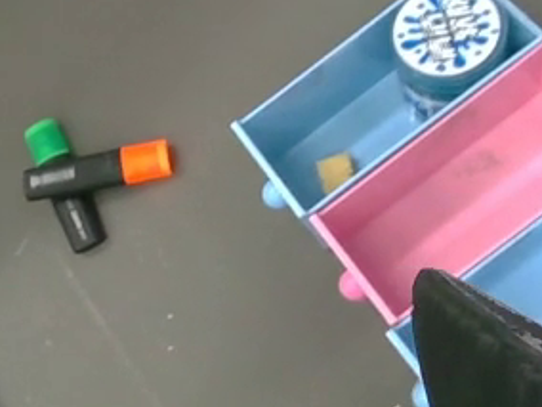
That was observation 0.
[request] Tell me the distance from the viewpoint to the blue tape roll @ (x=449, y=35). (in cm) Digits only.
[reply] 43.0
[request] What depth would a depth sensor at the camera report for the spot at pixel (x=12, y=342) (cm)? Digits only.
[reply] 52.5
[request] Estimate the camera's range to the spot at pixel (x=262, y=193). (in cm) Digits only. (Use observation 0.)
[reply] 51.1
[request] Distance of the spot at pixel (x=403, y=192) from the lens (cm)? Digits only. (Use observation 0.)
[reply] 47.8
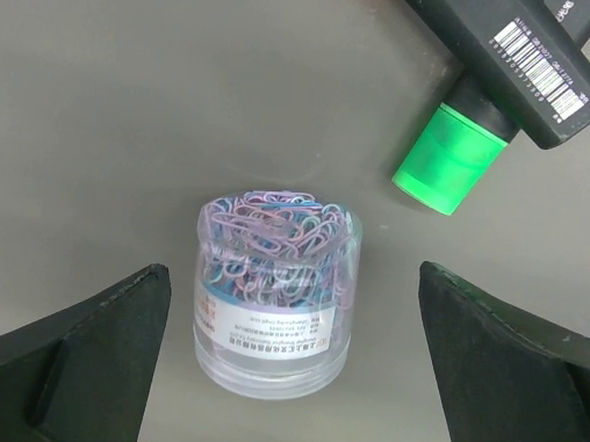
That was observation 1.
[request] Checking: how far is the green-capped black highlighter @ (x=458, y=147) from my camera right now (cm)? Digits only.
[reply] 15.4
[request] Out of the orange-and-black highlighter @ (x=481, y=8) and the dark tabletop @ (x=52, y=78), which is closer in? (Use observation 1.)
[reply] orange-and-black highlighter
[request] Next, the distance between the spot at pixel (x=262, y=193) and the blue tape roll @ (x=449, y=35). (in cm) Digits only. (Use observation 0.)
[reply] 16.0
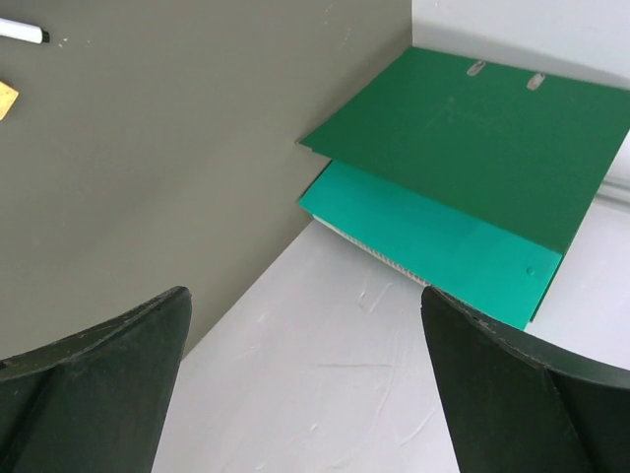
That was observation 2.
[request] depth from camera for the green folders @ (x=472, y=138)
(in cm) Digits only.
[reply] 44.2
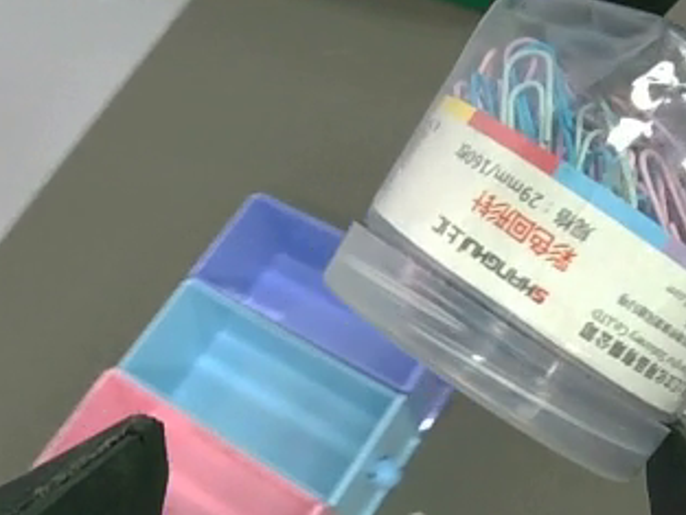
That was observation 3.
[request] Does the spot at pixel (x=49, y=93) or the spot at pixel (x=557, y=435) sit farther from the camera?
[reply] spot at pixel (x=49, y=93)
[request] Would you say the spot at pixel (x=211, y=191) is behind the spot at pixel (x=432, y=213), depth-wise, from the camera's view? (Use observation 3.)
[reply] yes
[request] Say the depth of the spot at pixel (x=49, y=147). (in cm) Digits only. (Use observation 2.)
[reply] 28.2
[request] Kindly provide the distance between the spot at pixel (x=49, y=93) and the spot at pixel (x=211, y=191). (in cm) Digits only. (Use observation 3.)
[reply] 14.9
